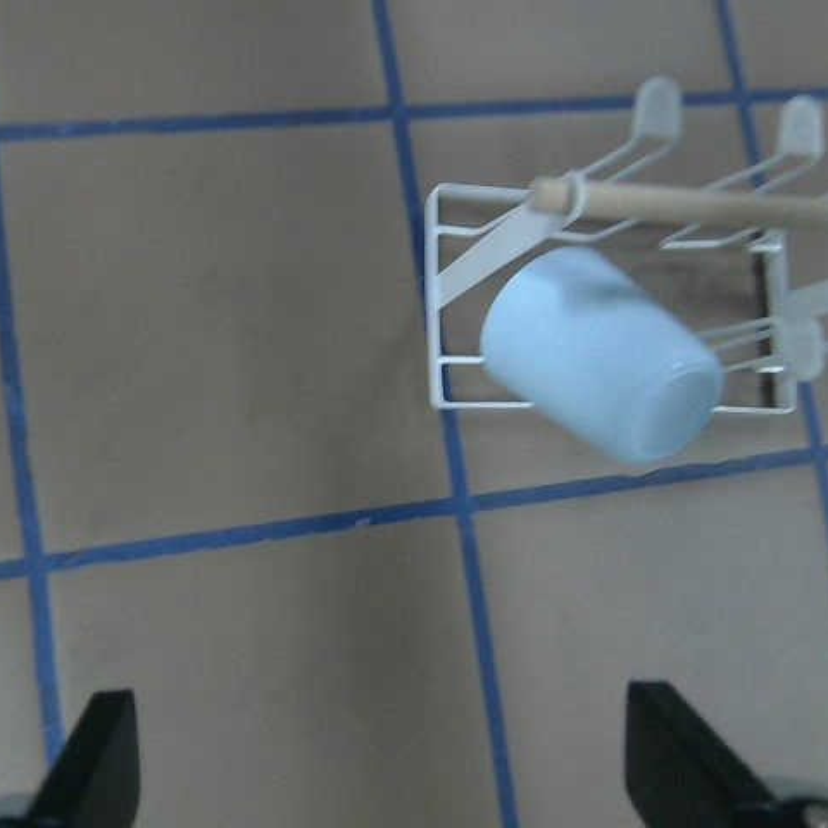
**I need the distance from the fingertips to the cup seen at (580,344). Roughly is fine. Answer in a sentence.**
The Euclidean distance from the gripper fingertips to the cup seen at (580,344) is 222 mm.

